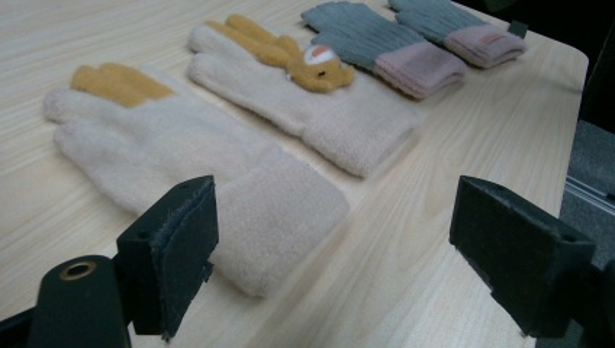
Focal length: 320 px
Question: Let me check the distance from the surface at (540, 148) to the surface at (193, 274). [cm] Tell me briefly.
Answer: Roughly 26.8 cm in a straight line.

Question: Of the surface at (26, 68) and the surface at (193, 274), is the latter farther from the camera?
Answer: no

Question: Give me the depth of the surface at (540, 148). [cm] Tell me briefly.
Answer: 24.2 cm or so.

